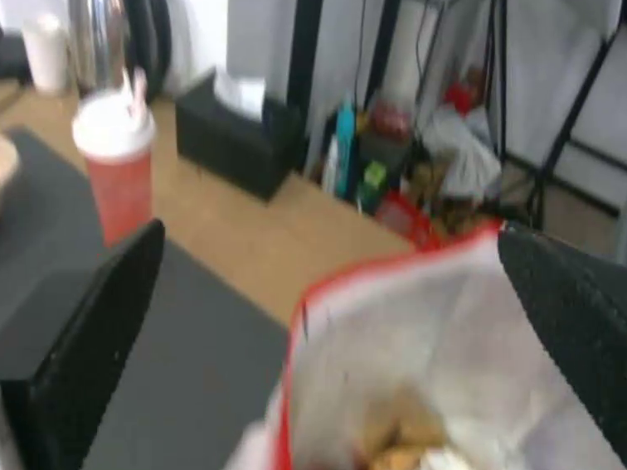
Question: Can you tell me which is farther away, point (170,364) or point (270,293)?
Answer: point (270,293)

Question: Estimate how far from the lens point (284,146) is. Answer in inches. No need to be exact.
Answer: around 29 inches

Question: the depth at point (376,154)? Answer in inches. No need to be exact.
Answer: around 46 inches

